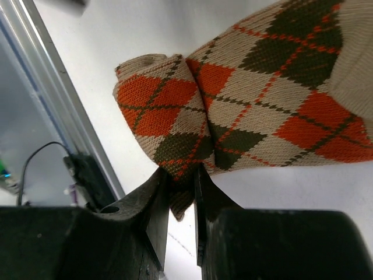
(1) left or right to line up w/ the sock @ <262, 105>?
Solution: right
